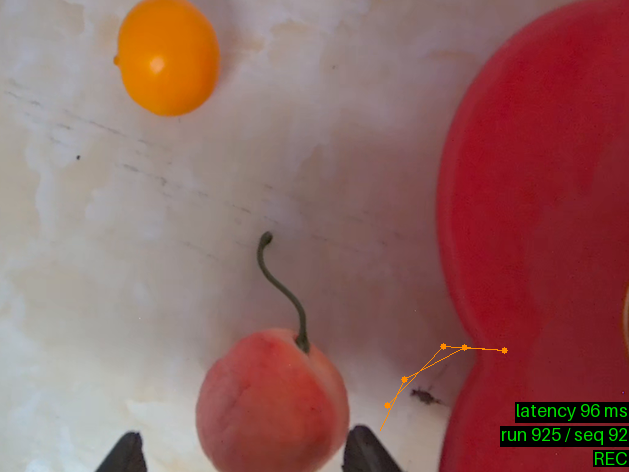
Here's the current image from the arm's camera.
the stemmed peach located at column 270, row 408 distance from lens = 4.0 inches.
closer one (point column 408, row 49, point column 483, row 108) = Point column 483, row 108.
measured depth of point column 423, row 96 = 6.1 inches.
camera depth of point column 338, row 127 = 5.8 inches.
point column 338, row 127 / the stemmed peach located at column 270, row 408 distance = 3.6 inches.
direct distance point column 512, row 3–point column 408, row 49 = 1.7 inches.
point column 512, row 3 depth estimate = 6.5 inches.
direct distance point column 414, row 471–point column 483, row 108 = 4.5 inches.
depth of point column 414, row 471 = 5.9 inches.
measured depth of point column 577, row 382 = 6.4 inches.
